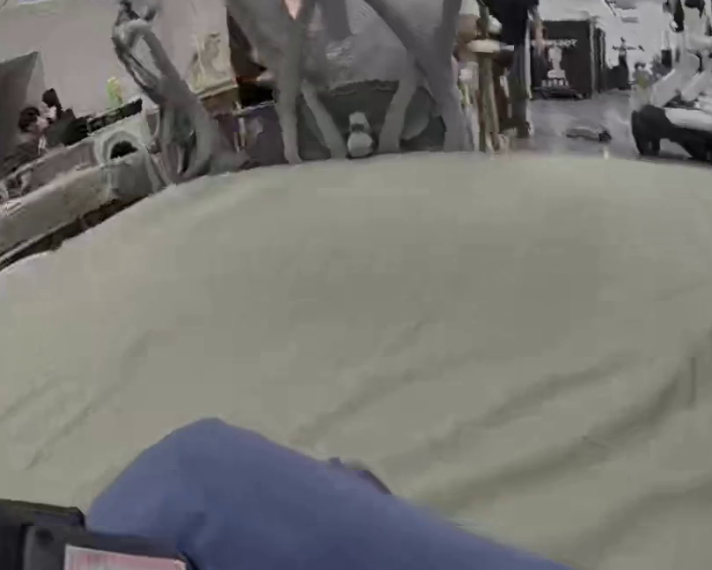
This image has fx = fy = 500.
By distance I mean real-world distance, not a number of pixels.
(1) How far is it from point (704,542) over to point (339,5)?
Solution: ~105 cm
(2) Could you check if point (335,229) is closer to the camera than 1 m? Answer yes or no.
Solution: Yes
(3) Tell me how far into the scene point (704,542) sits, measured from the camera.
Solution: ~16 cm
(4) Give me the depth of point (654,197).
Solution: ~62 cm
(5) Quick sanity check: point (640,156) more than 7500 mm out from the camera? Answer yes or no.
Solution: No
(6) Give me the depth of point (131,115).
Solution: ~263 cm
